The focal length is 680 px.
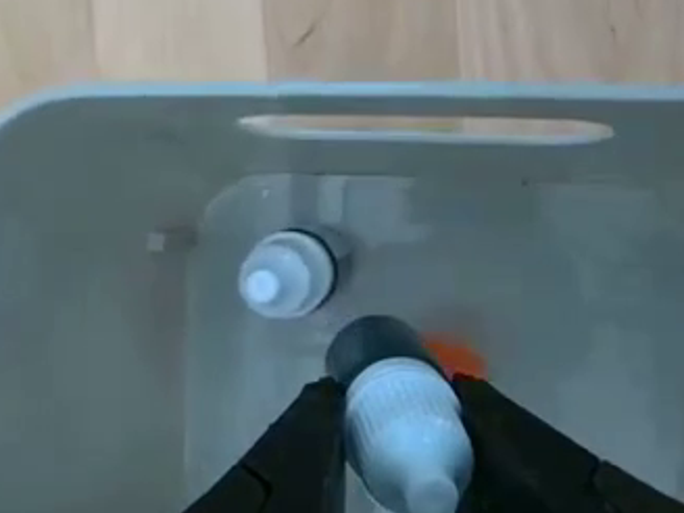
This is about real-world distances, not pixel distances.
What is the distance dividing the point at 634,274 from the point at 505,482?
3.58 inches

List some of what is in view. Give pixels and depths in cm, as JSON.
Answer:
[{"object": "white-capped food coloring bottle", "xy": [401, 430], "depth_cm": 8.4}]

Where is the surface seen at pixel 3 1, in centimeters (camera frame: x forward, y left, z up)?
(17.0, 8.6, 6.4)

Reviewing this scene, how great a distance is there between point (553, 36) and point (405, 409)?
0.336ft

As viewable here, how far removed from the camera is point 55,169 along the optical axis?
10.4 cm

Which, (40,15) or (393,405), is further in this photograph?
(40,15)

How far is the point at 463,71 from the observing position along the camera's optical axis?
15.5 cm

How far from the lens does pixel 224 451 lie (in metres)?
0.171

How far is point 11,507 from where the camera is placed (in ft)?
0.372

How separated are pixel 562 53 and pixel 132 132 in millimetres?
97

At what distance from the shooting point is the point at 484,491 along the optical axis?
82mm

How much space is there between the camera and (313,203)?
161 mm

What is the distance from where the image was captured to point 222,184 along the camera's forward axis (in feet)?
0.520

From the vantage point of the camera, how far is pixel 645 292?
0.495 feet

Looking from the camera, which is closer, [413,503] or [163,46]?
[413,503]

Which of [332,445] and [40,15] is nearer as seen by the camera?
[332,445]

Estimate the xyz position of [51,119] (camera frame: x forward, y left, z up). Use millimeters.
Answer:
(92, 40, 19)

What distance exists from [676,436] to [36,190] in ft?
0.467
